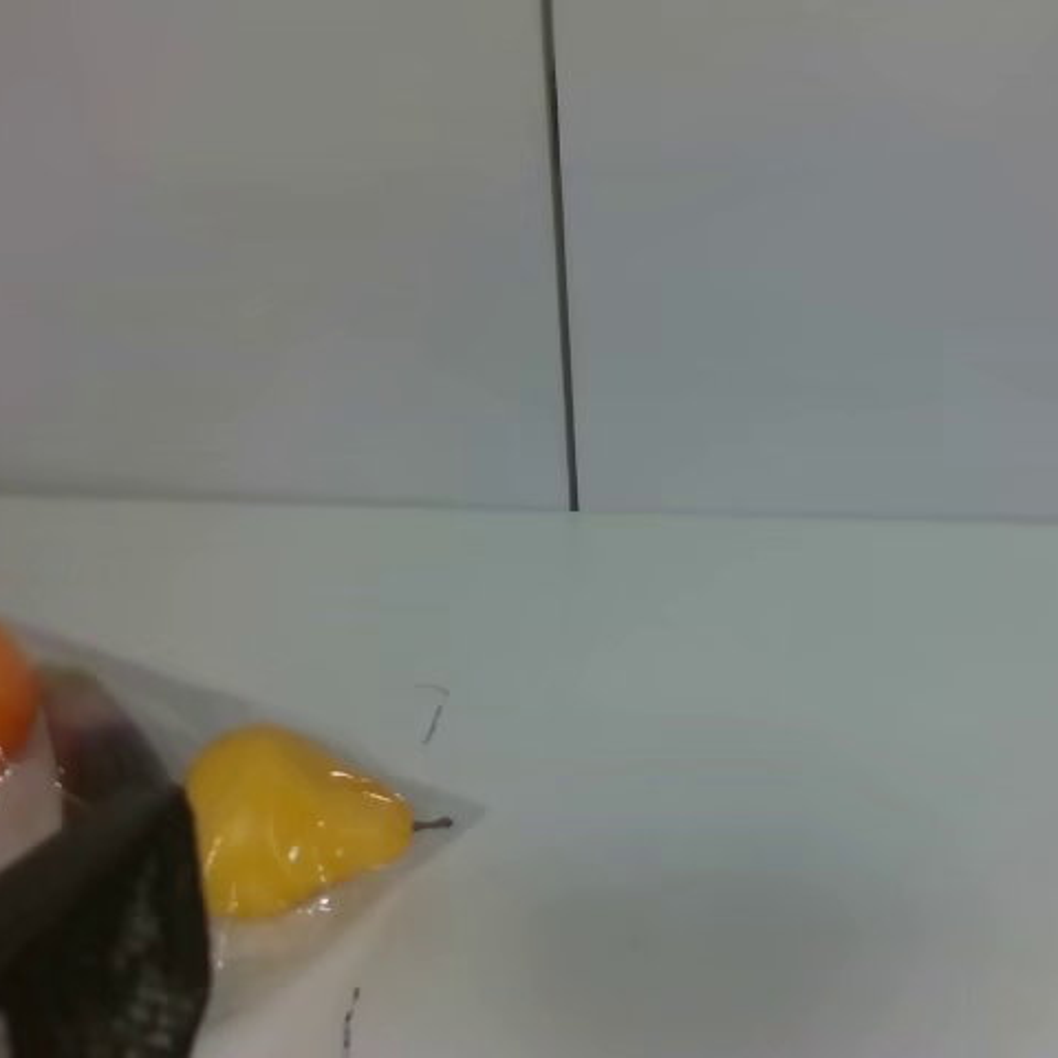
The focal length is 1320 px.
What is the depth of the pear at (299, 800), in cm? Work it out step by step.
Real span ≈ 7.1 cm
Edge pixels: (264, 723), (337, 884)
Span in pixels = √((337 − 264)² + (884 − 723)²) = 177 px
Distance from the camera = focal length × real span ÷ span in pixels = 1320 × 7.1 ÷ 177 = 52.9 cm
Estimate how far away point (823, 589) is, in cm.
69.5
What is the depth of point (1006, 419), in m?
0.711
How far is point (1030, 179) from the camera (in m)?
0.640
